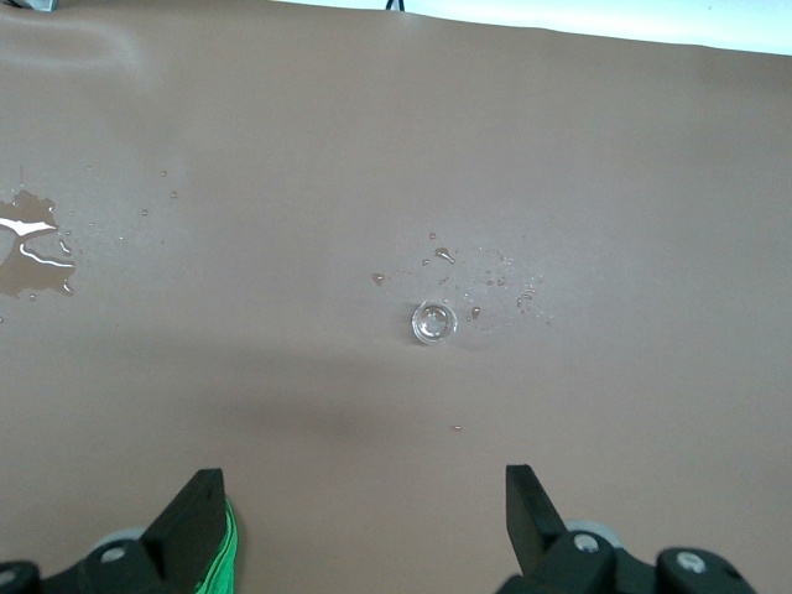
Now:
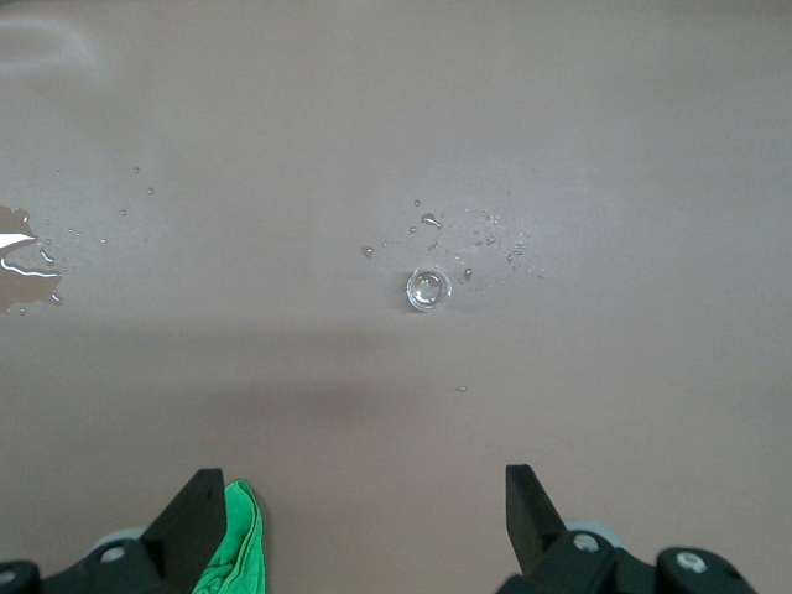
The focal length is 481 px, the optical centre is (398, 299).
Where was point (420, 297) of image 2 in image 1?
[425, 330]
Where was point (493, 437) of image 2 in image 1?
[483, 482]
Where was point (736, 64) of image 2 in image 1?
[762, 137]
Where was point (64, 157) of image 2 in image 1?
[97, 154]
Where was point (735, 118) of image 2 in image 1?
[757, 188]
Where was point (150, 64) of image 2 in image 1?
[191, 76]
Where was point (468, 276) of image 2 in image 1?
[475, 314]
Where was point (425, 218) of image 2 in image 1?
[438, 252]
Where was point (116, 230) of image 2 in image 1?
[135, 229]
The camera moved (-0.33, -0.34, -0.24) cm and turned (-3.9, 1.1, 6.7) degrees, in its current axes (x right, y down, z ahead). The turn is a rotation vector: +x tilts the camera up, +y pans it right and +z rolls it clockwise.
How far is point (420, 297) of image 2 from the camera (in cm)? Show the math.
Same point in image 1: (425, 330)
Lens distortion: small
With the camera's turn undone = (425, 330) rotated by (3.9, -1.1, -6.7) degrees = (417, 294)
Parallax in x = 417 - 420 = -3 px, too small to triangulate
Depth: about 60.8 cm
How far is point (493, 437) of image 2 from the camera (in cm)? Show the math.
Same point in image 1: (483, 482)
Lens distortion: small
With the camera's turn undone = (483, 482) rotated by (3.9, -1.1, -6.7) degrees = (490, 435)
Parallax in x = 490 - 493 = -3 px, too small to triangulate
Depth: about 61.5 cm
